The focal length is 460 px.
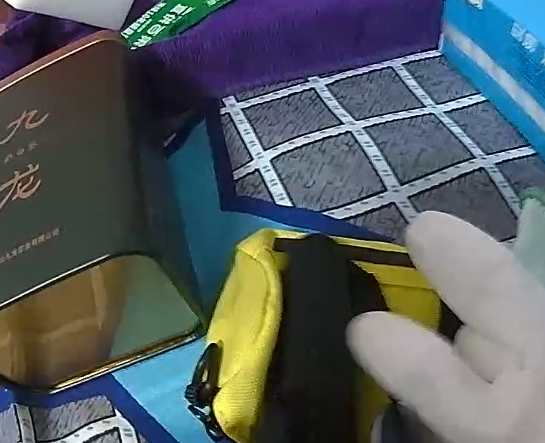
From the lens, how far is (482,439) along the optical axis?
0.079 metres

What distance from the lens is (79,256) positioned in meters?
0.111

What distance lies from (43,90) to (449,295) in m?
0.158

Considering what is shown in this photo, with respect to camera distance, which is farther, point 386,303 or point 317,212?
point 317,212

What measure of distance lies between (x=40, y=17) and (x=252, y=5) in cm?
14.6

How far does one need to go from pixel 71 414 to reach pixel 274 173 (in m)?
0.124

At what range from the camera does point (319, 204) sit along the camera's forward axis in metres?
0.180

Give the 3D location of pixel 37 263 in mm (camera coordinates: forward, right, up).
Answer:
(111, -63, -9)

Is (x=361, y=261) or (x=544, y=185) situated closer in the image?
(x=361, y=261)

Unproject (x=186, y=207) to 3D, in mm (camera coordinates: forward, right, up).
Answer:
(192, -36, 6)

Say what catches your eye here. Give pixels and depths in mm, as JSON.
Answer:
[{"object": "black strap", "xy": [320, 380], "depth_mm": 115}, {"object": "dark green tin", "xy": [53, 207], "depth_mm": 121}, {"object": "white glove", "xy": [497, 372], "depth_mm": 89}, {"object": "yellow pouch", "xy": [256, 335], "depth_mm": 121}]

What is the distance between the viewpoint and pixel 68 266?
0.359ft

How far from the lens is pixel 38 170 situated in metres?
0.131

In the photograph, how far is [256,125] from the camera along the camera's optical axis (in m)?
0.207

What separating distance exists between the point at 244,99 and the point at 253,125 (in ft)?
0.074

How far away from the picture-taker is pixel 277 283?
130 mm

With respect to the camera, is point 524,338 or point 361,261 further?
point 361,261

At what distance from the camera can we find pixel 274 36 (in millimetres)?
205
